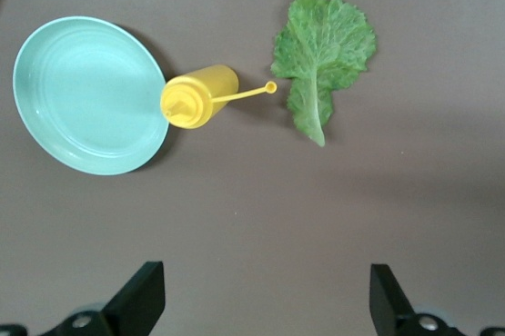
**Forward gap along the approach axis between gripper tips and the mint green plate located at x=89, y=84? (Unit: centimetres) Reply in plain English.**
Looking down the gripper's axis, the fingertips are behind the mint green plate located at x=89, y=84 by 30.1cm.

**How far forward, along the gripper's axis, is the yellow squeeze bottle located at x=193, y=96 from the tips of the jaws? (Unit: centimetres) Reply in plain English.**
The forward distance from the fingertips along the gripper's axis to the yellow squeeze bottle located at x=193, y=96 is 14.9cm.

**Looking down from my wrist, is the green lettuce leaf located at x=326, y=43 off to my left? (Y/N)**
N

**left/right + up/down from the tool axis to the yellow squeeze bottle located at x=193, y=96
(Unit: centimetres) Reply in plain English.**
In the plane at right angles to the fingers, the tool must move to align with the yellow squeeze bottle located at x=193, y=96 by 7.4cm left and 8.4cm up.

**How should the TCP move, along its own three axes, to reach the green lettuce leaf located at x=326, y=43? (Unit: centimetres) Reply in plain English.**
The hand-frame displacement from the fingertips to the green lettuce leaf located at x=326, y=43 is 5.1cm right, 14.7cm up and 26.1cm forward.

